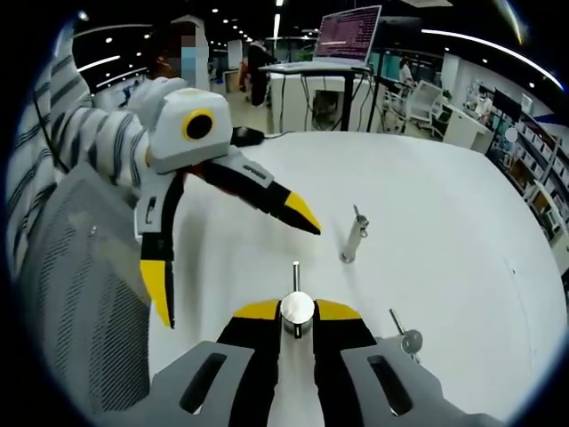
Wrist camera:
How far is point x=164, y=248 from where the picture was taken? Answer: 0.110 m
Identify the one closer to the camera: point x=374, y=212 or point x=412, y=119. Answer: point x=374, y=212
what is distance between point x=311, y=248 and point x=374, y=212 Answer: 0.113 m
